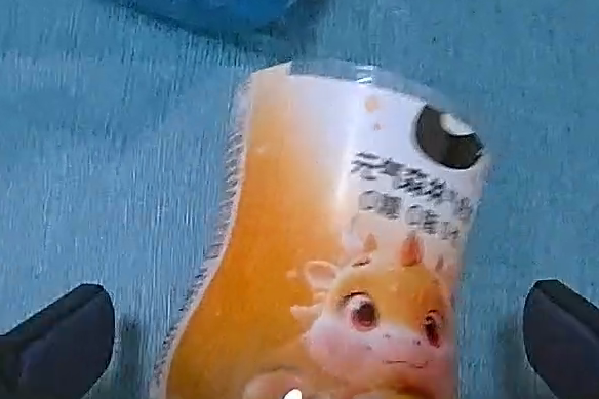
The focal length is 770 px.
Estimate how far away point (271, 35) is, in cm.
20.8
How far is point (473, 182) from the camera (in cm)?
13.9
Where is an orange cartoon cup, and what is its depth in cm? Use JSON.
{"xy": [303, 384], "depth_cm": 11.9}
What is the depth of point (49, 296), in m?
0.178
